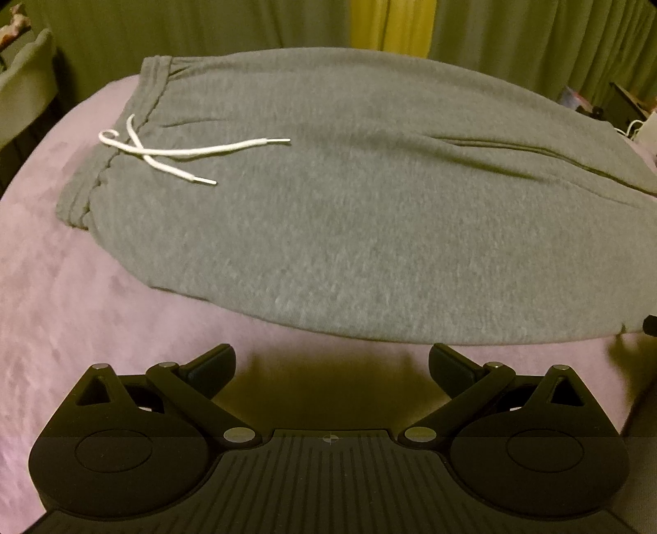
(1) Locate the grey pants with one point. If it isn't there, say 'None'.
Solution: (349, 214)
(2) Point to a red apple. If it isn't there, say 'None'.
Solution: None
